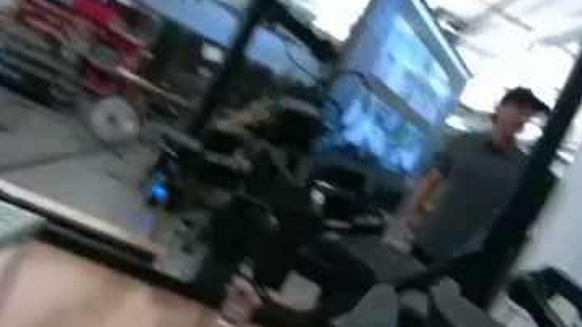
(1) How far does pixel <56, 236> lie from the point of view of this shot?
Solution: 686 mm
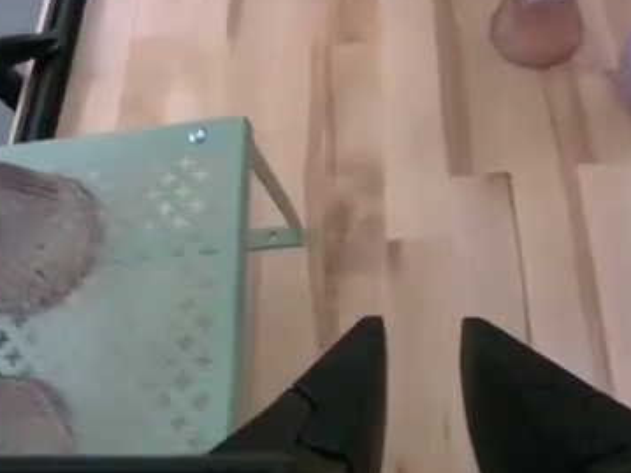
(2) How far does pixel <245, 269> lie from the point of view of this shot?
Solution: 260 mm
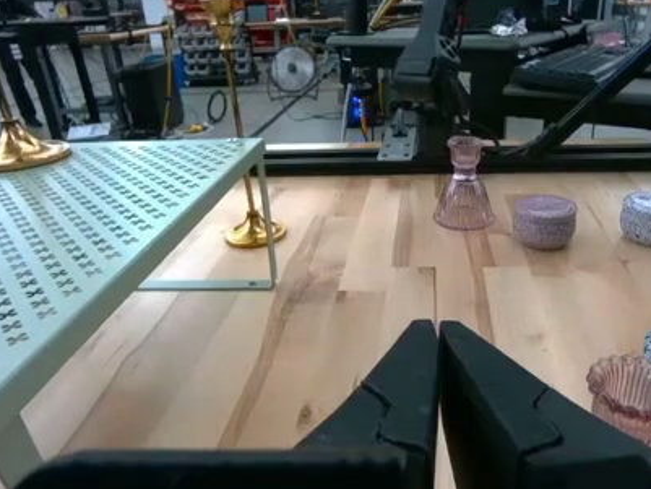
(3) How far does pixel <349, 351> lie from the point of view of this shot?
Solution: 376 mm
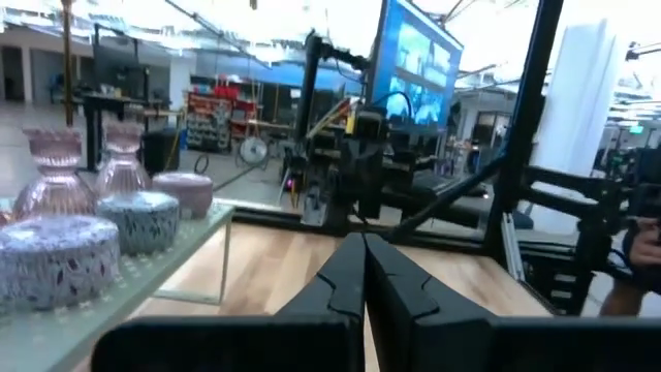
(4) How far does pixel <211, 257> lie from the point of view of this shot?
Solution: 447 mm
